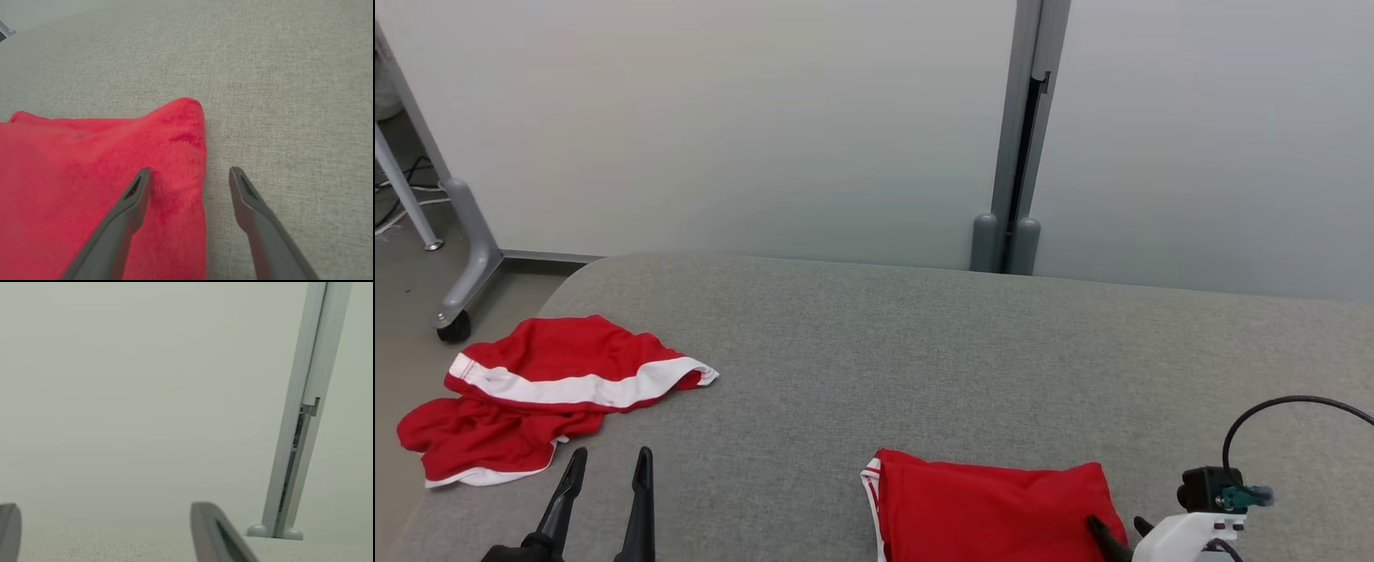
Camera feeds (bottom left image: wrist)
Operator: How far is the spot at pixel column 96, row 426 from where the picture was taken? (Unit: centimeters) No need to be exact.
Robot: 82
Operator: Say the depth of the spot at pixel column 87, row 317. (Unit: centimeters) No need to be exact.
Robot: 78
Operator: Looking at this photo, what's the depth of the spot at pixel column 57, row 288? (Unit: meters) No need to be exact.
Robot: 0.76
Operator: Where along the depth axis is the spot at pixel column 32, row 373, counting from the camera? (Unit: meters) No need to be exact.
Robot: 0.78
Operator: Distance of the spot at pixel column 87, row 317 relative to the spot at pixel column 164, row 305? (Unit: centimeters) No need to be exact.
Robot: 14
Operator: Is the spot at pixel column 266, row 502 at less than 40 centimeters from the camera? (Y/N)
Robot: N
